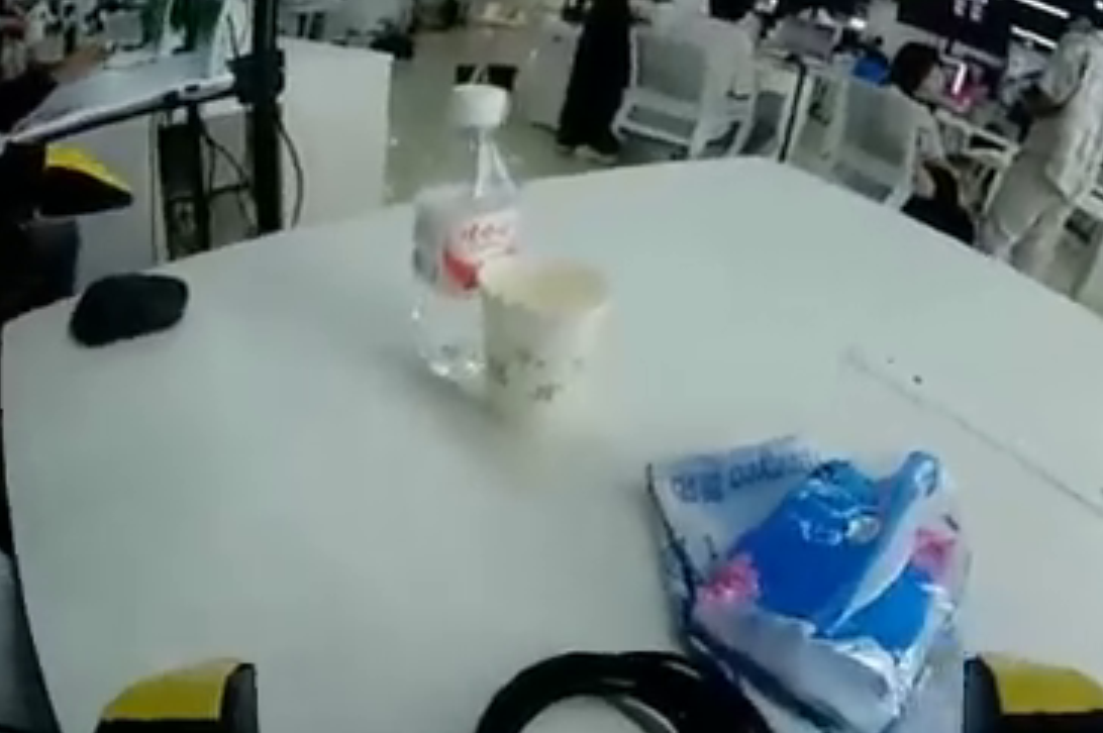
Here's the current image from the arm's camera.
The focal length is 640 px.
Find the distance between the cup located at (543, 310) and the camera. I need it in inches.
Approximately 12.6 inches.

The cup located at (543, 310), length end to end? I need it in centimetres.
Estimated 8.7 centimetres.

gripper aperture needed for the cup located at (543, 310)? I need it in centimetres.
The cup located at (543, 310): about 6.2 centimetres.

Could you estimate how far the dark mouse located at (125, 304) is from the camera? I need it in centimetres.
Depth: 36.7 centimetres.

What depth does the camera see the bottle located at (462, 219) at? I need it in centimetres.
Its depth is about 33.6 centimetres.

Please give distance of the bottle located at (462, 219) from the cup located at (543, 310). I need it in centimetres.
~7.3 centimetres

